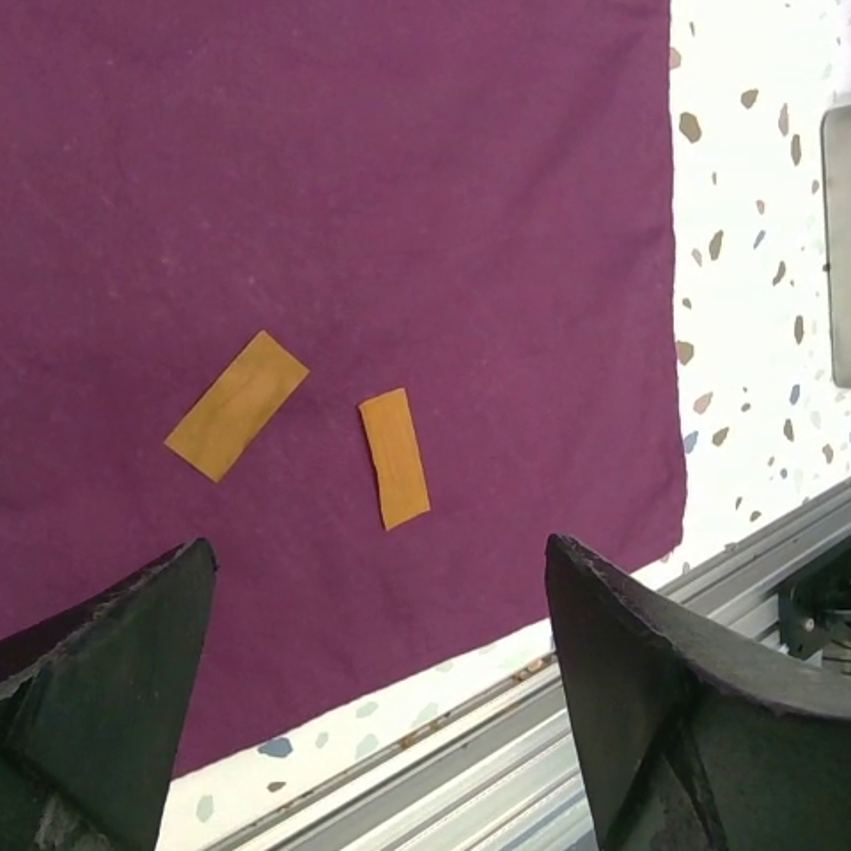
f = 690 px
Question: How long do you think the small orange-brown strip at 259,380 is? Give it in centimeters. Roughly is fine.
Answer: Roughly 6 cm.

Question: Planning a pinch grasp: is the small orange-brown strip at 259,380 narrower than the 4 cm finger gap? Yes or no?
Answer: Yes.

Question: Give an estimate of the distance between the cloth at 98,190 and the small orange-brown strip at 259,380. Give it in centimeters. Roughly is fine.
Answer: Roughly 8 cm.

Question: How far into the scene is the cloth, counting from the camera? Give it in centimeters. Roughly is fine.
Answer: Roughly 23 cm.

